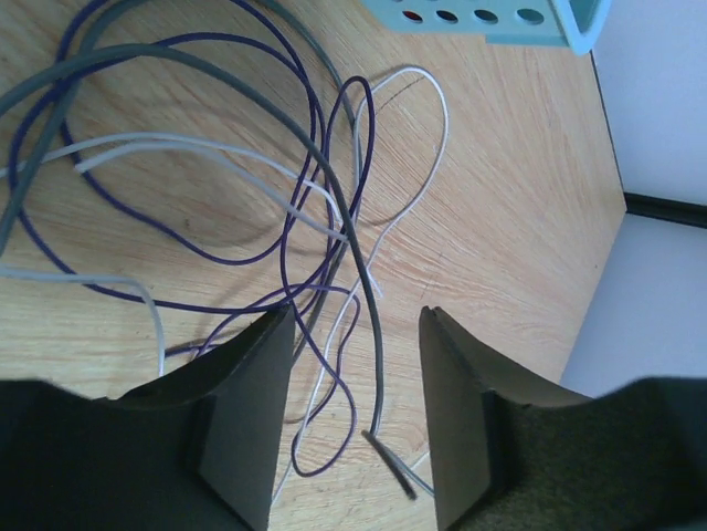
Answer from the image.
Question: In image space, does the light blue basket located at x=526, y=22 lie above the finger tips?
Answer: yes

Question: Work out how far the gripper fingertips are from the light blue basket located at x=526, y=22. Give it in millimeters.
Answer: roughly 114 millimetres

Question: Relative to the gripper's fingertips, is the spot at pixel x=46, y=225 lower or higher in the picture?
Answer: higher

